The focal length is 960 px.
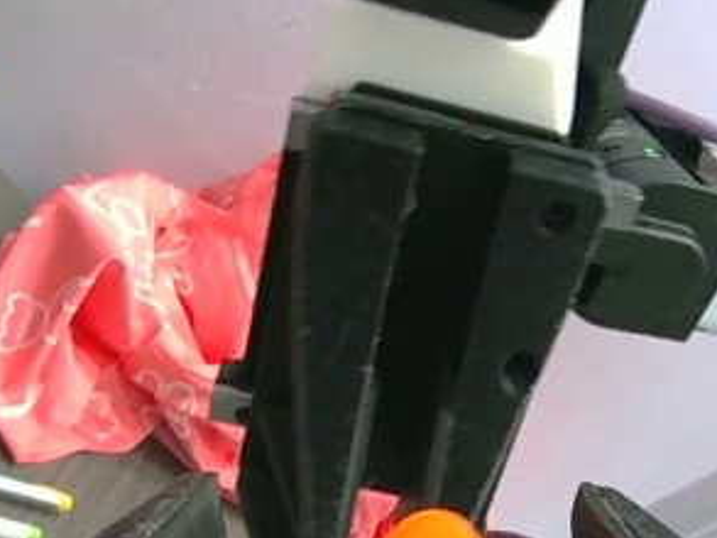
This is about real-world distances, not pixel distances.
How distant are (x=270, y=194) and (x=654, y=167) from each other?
1.180 feet

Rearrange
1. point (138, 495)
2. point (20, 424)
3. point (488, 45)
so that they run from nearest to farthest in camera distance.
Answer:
point (488, 45) < point (20, 424) < point (138, 495)

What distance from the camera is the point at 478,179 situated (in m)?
0.206

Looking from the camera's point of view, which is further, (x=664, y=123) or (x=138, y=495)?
(x=138, y=495)

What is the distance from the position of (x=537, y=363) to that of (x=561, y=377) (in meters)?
0.576

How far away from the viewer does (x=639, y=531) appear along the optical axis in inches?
4.38

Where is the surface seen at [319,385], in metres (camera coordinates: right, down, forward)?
(-0.008, 0.023, 0.191)

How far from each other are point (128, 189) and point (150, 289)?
0.084 meters

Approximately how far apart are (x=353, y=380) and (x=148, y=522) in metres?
0.080

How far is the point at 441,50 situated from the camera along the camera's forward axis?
0.209 metres

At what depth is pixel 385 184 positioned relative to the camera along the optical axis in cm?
19.3

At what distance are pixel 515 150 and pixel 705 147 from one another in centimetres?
16.6

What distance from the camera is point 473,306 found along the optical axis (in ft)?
0.647

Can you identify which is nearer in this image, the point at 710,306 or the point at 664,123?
the point at 710,306

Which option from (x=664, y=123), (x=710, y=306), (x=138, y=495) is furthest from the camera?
(x=138, y=495)

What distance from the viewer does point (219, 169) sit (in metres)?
0.726

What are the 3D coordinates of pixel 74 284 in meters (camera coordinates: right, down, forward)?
(-0.148, 0.009, 0.514)

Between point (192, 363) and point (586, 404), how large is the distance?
1.187ft

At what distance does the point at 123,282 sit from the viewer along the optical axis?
525 millimetres

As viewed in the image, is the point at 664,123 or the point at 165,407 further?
the point at 165,407

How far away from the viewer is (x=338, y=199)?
7.62 inches

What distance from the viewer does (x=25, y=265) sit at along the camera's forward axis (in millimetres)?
522

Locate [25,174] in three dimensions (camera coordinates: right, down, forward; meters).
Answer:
(-0.245, -0.067, 0.733)
